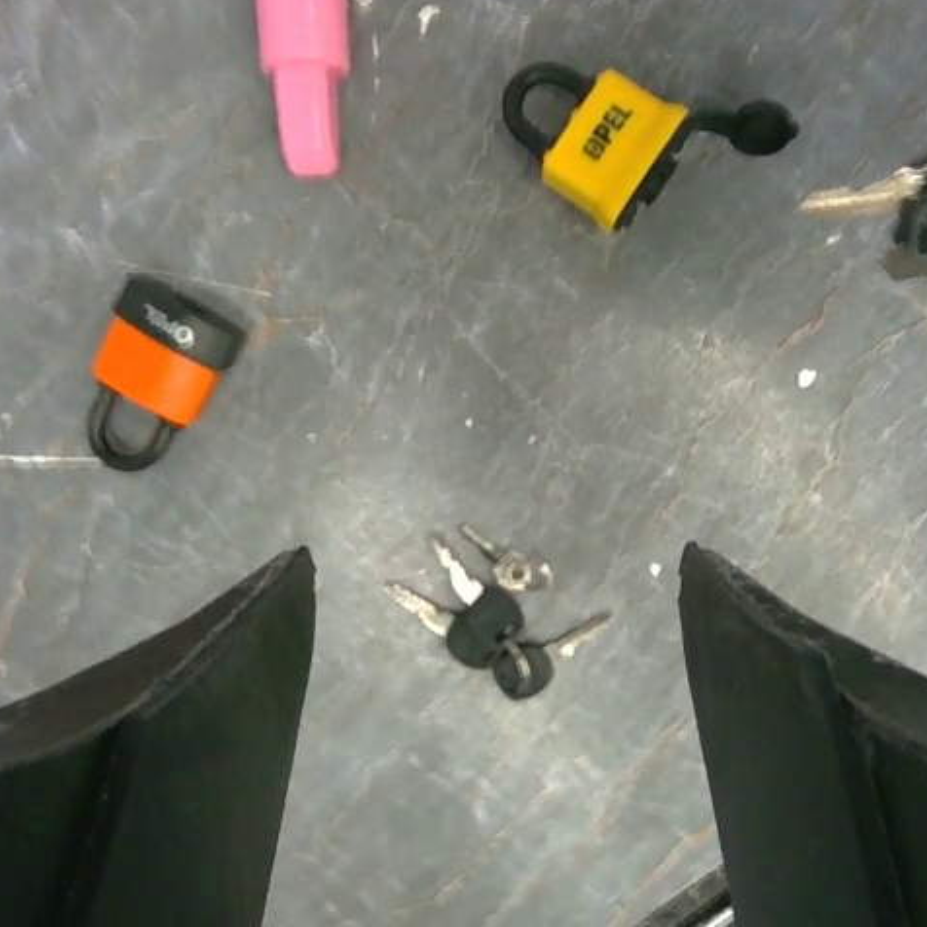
Is the orange padlock near <172, 343> positioned on the right or on the left of the small brass padlock near <608, 158>, as seen in the image? Left.
Across the image, toward the key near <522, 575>, which way does the orange padlock near <172, 343> need to go? Left or right? Right.
In the frame, which way do you look from the key to find the small brass padlock near <608, 158>: down or up? Up.
